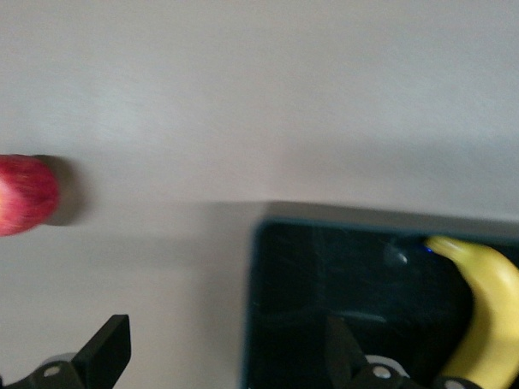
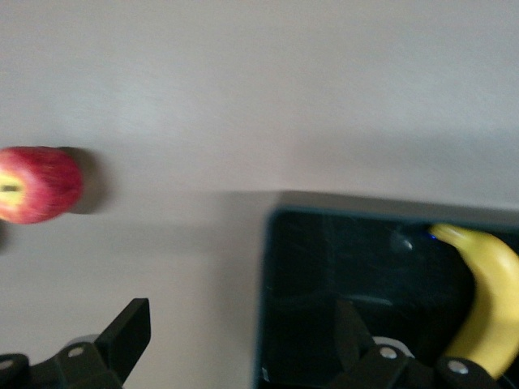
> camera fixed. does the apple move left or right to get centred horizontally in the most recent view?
right
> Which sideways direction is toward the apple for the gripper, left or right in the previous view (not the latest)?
left
